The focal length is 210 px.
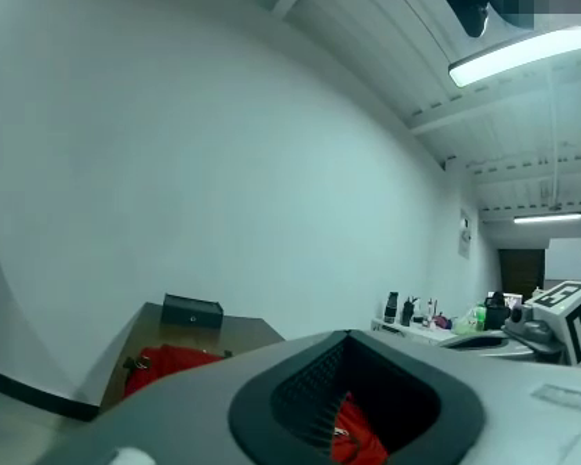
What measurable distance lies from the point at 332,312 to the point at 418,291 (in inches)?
44.92

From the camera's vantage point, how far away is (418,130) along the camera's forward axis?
5.851 ft

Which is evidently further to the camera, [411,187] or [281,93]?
[411,187]

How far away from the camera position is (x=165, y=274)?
3.044ft

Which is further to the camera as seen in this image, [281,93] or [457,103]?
[457,103]

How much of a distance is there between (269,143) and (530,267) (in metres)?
6.25

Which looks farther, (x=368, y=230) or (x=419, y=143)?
(x=419, y=143)

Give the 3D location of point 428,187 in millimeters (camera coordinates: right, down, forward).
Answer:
(1518, -521, 1980)

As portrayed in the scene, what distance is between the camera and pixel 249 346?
0.73 meters

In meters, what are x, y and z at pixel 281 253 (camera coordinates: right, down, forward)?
(-0.052, 0.121, 1.189)

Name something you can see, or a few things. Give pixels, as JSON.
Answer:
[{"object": "backpack", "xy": [356, 436]}]

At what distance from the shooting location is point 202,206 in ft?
3.31

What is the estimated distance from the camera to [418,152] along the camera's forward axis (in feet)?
6.27

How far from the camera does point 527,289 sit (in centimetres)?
292.5

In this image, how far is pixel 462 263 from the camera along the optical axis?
6.417 feet

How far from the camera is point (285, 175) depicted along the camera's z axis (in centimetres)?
120.6

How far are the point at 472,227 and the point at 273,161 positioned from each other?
2770mm

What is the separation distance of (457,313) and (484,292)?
2.54 m
